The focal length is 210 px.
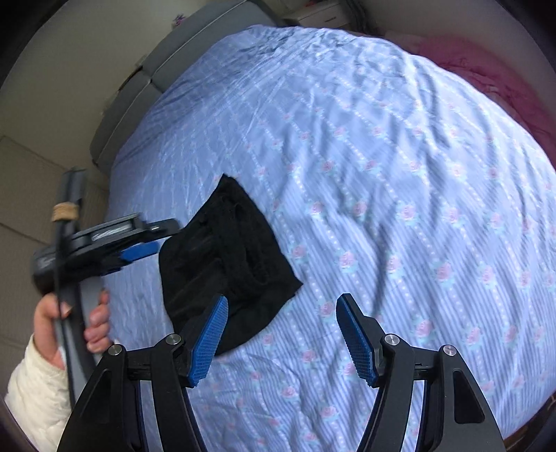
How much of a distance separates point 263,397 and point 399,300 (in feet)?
0.793

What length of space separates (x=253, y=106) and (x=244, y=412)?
0.664 meters

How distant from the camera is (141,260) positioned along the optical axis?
0.535 meters

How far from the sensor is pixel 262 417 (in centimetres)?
24.6

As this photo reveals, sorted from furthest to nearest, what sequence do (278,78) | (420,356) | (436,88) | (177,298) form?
1. (278,78)
2. (177,298)
3. (436,88)
4. (420,356)

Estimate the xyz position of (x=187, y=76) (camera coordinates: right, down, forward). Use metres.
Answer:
(-0.527, -0.906, 0.869)

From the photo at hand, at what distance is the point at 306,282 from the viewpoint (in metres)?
0.276

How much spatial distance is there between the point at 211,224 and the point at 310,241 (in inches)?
8.18

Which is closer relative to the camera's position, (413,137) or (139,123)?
(413,137)

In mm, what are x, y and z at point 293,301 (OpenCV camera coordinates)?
(16, 87, 278)

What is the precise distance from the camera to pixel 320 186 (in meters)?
0.308

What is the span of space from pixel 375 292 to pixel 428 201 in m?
0.133

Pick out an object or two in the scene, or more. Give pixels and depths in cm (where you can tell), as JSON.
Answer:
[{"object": "pink blanket", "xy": [487, 70]}, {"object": "white sleeve", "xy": [38, 376]}, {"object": "grey headboard", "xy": [139, 97], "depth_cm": 104.1}, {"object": "sheet", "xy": [400, 209], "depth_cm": 23.6}, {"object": "pants", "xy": [226, 257], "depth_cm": 35.0}]

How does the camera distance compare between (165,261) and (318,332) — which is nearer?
(318,332)

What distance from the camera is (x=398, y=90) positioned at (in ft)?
0.916

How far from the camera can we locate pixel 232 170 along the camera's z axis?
42.5cm

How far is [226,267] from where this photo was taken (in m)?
0.344

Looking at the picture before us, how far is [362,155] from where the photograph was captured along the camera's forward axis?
282mm
